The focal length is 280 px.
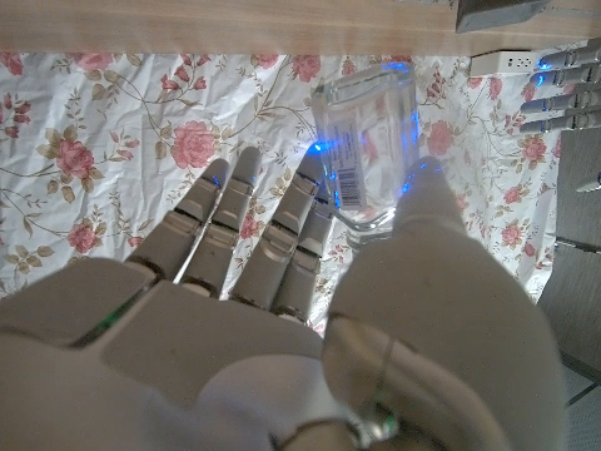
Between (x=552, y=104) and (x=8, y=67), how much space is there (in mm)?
755

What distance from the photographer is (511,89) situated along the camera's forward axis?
0.838m

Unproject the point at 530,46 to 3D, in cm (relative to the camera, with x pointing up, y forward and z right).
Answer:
(38.8, 71.9, 53.9)

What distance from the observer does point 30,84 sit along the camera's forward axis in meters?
0.407

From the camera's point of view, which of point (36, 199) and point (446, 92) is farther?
point (446, 92)

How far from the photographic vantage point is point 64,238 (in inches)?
18.53

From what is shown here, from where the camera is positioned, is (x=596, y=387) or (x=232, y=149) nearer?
(x=232, y=149)

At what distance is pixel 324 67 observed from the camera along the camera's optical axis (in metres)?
0.589

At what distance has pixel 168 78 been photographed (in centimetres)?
48.1

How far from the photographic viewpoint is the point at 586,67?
354 mm

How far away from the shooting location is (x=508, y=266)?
99.0 centimetres

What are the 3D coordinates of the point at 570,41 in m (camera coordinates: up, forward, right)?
(0.387, 0.705, 0.614)

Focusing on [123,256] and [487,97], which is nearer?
[123,256]

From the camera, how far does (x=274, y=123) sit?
57.4 centimetres

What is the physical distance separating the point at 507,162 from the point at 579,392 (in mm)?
1702

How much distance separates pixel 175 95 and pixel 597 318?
232.8 cm

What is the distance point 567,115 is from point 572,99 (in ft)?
0.063
